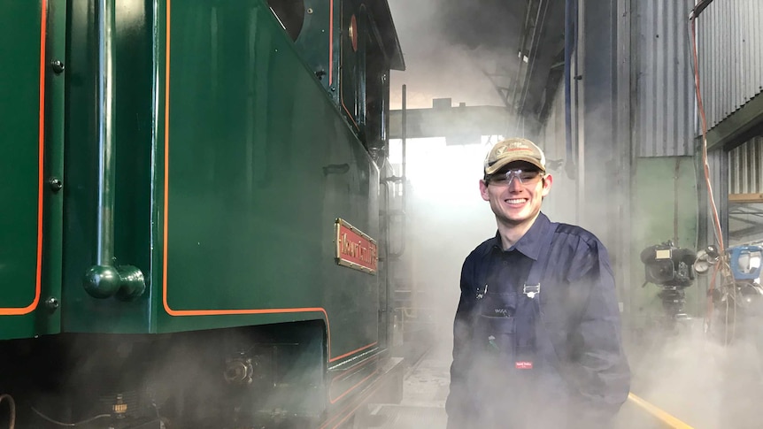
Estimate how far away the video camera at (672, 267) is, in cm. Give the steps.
Edges: (640, 257), (696, 257)
True size ≈ 34.9 cm
Size in pixels = 696 - 640 = 56 px
Focal length ≈ 560 px
Distance = focal length · true size / size in pixels = 560 · 34.9 / 56 = 349.0 cm
